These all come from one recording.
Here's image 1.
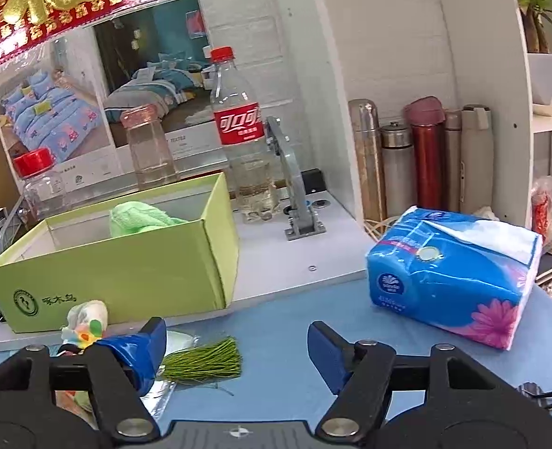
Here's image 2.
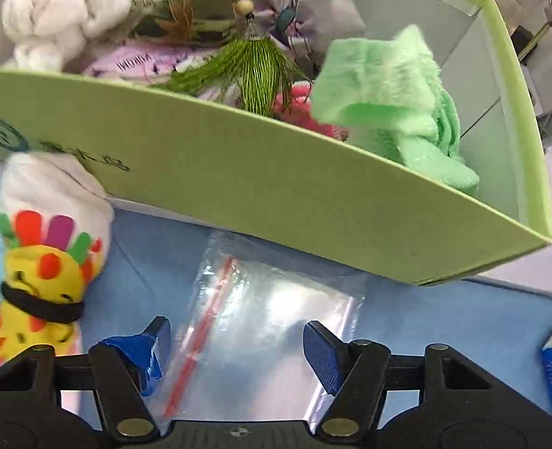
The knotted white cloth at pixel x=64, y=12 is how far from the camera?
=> About 122 millimeters.
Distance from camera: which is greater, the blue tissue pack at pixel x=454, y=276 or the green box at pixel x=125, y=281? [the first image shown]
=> The green box.
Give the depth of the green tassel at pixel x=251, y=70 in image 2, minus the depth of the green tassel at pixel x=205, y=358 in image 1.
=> -107 millimeters.
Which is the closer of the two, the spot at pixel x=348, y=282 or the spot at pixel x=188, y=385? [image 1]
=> The spot at pixel x=188, y=385.
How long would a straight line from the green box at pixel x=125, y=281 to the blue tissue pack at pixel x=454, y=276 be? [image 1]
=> About 272 millimeters.
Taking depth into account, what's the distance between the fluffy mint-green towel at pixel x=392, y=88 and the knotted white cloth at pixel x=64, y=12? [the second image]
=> About 149 millimeters.
